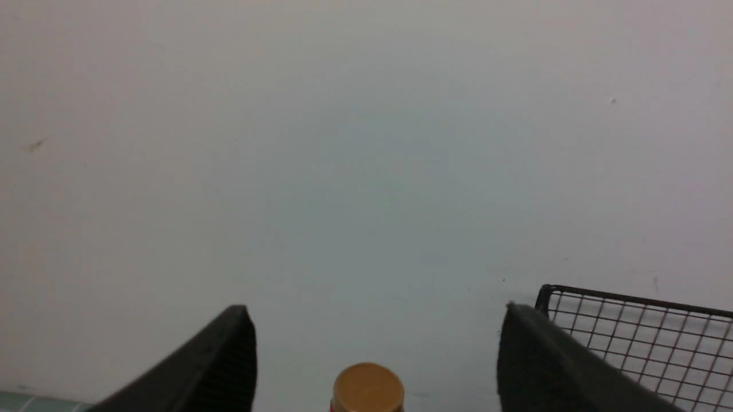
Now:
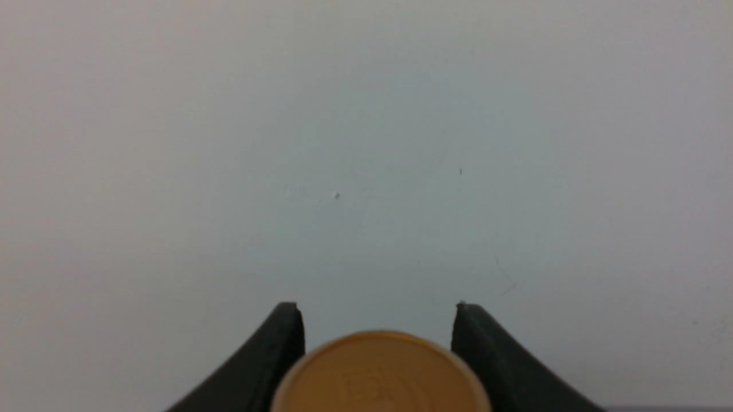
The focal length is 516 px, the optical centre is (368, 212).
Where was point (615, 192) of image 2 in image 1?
out of view
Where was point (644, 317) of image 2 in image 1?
out of view
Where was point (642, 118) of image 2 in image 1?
out of view
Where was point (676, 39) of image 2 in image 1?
out of view
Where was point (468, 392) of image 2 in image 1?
on the gripper
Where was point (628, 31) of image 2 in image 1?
out of view
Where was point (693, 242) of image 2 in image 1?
out of view
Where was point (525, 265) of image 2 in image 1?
out of view
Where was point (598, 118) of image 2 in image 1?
out of view
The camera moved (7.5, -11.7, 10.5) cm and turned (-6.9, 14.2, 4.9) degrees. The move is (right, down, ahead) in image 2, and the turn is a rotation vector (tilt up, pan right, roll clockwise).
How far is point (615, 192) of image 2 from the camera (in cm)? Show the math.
Match in image 1: out of view, so can't triangulate
Depth by eye ~ 26.3 cm
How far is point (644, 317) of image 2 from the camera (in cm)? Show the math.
Match in image 1: out of view, so can't triangulate
Depth by eye ~ 29.2 cm
